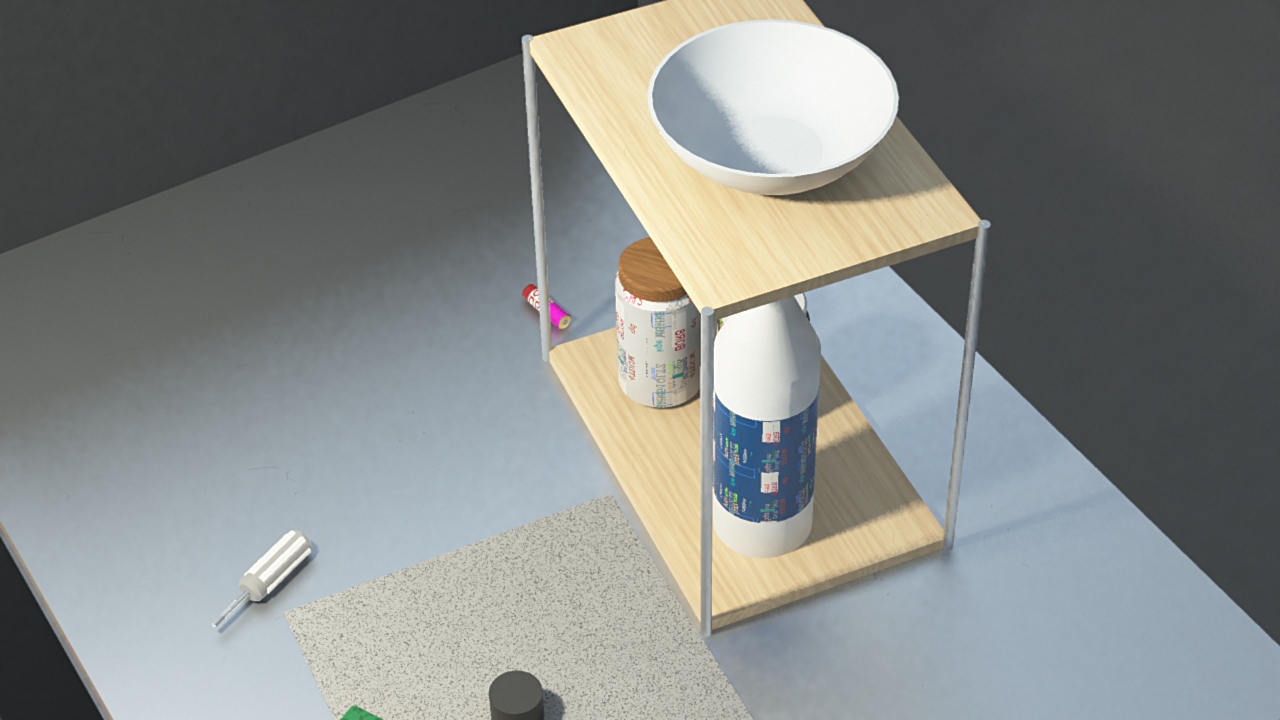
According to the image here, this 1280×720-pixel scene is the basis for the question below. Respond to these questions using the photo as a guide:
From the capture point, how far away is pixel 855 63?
1.653 metres

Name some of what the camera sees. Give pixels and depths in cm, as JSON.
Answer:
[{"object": "screwdriver", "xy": [270, 569], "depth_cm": 179.1}, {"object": "jar", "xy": [655, 329], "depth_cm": 184.9}]

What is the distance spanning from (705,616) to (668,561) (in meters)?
0.074

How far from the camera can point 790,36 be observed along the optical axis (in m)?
1.671

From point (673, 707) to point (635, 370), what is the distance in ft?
0.972

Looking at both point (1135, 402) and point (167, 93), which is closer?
point (167, 93)

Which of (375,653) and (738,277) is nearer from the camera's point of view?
(738,277)

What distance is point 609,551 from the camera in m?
1.825

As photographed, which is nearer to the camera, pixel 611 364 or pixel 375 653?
pixel 375 653

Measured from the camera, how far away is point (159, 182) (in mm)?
2125

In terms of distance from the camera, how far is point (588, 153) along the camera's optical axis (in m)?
2.160

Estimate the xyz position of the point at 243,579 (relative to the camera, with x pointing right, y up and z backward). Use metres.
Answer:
(-0.296, -0.164, -1.786)

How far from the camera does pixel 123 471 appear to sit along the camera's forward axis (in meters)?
1.894

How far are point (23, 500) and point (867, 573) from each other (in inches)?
25.98

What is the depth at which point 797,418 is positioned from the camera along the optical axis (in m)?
1.706

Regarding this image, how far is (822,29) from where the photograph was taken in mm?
1662

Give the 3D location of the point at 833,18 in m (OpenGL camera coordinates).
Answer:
(0.311, 0.550, -3.851)

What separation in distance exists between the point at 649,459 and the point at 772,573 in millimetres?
149
